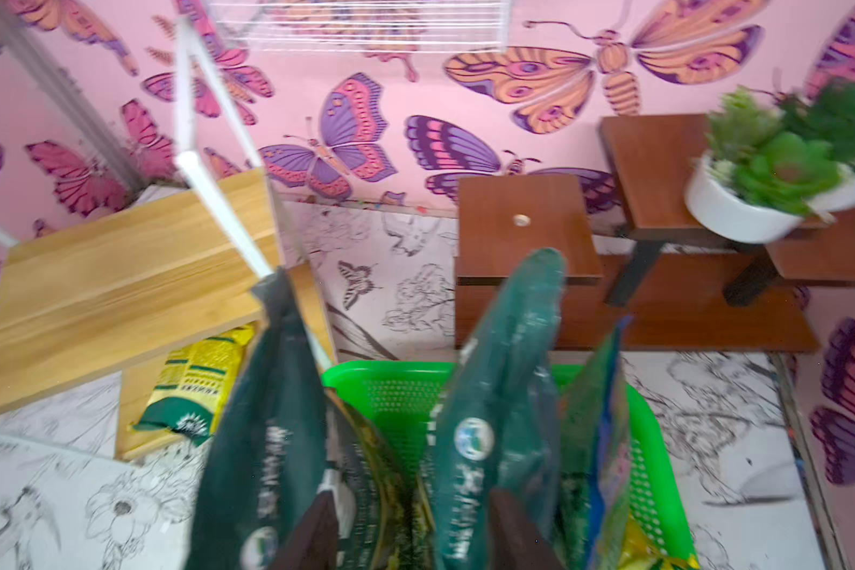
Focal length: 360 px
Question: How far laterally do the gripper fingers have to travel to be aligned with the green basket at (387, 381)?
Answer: Left 0.035 meters

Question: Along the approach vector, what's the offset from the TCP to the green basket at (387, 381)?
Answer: 0.298 meters

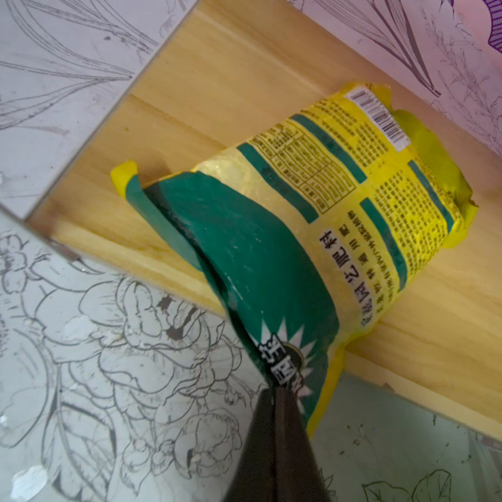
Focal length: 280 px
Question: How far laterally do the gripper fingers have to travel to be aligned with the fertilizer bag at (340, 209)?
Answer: Right 0.026 meters

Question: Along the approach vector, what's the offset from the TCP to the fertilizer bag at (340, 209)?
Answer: 0.054 meters

